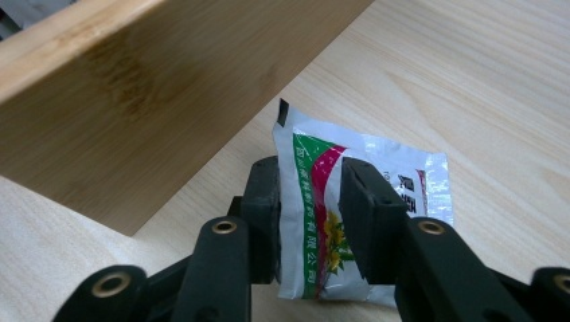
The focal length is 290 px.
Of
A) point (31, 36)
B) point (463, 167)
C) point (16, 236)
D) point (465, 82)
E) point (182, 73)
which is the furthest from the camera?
point (465, 82)

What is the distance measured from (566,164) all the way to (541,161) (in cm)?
1.2

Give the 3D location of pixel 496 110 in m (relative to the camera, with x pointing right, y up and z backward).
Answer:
(0.111, 0.026, -0.152)

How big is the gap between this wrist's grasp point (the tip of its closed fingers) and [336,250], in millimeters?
29

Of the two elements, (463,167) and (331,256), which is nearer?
(331,256)

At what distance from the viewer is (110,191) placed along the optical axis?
8.6cm

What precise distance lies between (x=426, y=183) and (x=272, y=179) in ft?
0.211

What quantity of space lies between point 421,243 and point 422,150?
8.3 centimetres

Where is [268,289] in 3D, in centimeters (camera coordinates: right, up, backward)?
(-0.6, -4.7, -10.7)

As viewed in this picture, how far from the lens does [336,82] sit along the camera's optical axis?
153mm

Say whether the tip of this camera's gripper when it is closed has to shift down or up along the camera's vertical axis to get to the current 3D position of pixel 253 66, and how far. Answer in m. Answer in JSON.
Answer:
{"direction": "up", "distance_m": 0.042}

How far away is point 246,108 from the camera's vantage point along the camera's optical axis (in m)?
0.127

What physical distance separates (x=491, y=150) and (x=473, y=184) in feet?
0.075

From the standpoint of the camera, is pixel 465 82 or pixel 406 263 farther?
pixel 465 82

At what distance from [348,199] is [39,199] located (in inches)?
4.76

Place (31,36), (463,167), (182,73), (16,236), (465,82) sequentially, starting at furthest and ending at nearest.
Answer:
1. (465,82)
2. (463,167)
3. (16,236)
4. (182,73)
5. (31,36)

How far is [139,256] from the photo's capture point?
4.28 inches

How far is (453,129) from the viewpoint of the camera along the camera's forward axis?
0.473ft

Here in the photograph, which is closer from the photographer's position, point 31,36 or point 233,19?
point 31,36

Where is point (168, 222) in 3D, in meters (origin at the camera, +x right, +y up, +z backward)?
(-0.046, -0.024, -0.115)

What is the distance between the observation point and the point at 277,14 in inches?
4.07

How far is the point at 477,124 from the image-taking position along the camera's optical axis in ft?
0.482

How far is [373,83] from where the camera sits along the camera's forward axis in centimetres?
15.4

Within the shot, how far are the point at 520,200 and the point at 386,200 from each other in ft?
0.332

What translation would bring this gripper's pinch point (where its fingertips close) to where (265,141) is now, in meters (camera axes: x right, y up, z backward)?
(-0.017, 0.015, -0.022)

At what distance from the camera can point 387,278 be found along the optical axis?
7.3cm

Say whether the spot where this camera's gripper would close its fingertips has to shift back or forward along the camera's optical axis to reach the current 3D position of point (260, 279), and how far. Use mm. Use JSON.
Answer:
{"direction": "back", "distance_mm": 39}
